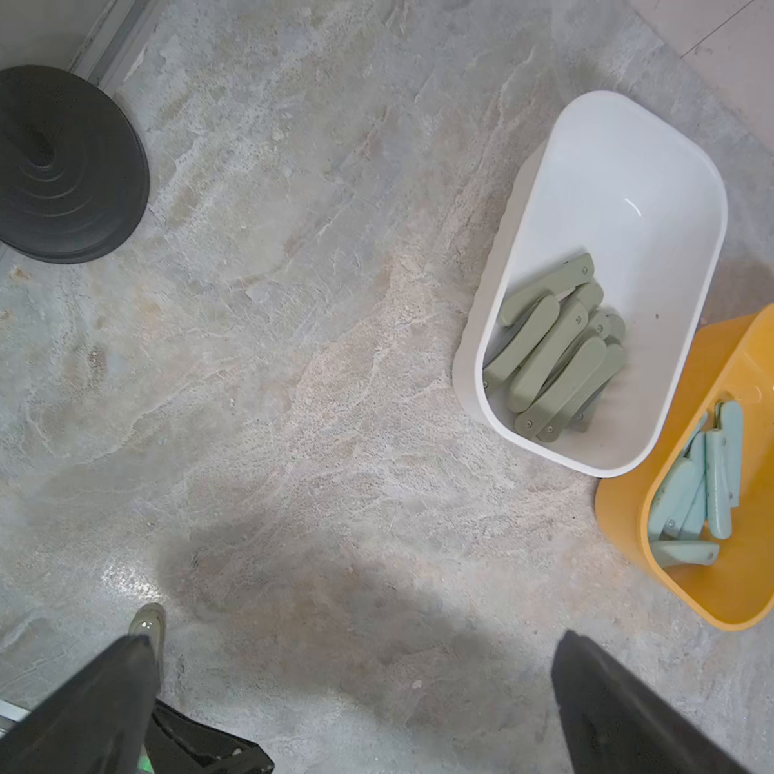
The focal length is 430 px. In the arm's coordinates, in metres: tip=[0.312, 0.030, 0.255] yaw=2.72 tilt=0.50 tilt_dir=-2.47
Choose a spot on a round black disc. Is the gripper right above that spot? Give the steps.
Round black disc: at (61, 211)
Where the gripper would land: (280, 467)
Gap right in the image ~ -0.137 m
Gap up in the image ~ 0.162 m
Image right, in the arm's axes = (cos(yaw), sin(yaw)) = (cos(2.72), sin(2.72)) = (-0.912, 0.409)
Image up, in the arm's axes = (-sin(yaw), cos(yaw)) = (-0.409, -0.912)
Move = gap right * image right + gap up * image up = -0.137 * (-0.912, 0.409) + 0.162 * (-0.409, -0.912) = (0.059, -0.204) m
Target = tip + move = (0.312, 0.030) + (0.059, -0.204) = (0.371, -0.174) m
Length of the move = sqrt(0.059**2 + (-0.204)**2) = 0.212 m
Lined up (within 0.02 m)? 0.212 >= 0.02, so no
